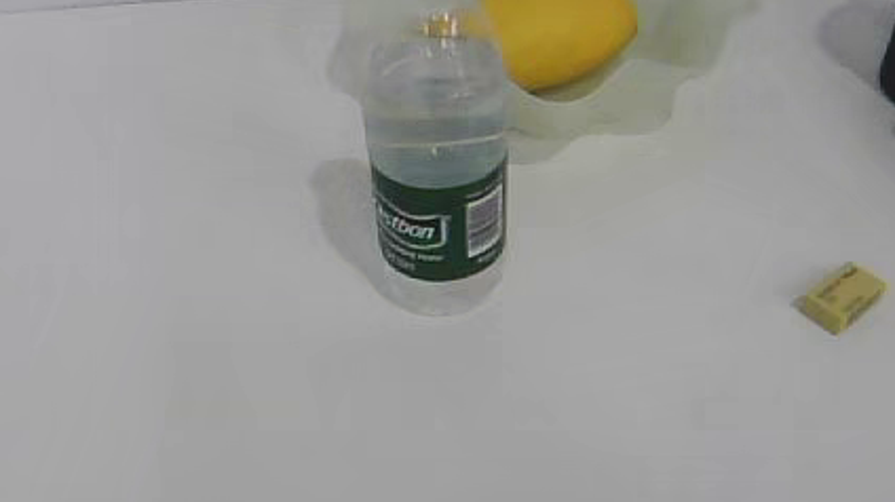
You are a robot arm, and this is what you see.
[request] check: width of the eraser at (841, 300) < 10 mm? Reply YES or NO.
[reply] NO
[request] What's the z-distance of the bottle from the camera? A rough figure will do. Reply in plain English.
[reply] 392 mm or so.
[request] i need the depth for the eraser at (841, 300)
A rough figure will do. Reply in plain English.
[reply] Somewhere near 453 mm.
